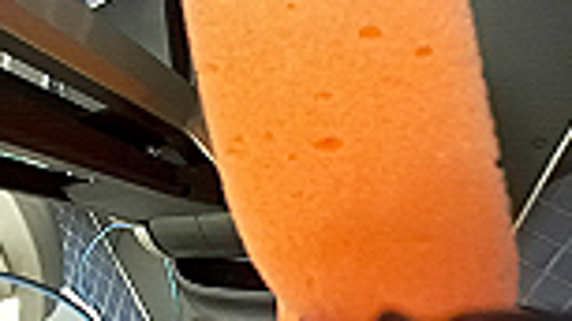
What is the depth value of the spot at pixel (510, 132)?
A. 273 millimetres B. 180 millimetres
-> A
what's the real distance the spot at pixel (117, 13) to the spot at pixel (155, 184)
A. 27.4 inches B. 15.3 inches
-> B
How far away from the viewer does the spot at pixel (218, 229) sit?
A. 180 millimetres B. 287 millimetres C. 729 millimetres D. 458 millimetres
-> B
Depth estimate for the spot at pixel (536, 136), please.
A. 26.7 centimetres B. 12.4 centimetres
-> A
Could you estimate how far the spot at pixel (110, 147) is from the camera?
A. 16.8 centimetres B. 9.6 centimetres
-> A
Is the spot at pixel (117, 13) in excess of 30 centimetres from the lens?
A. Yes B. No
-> A
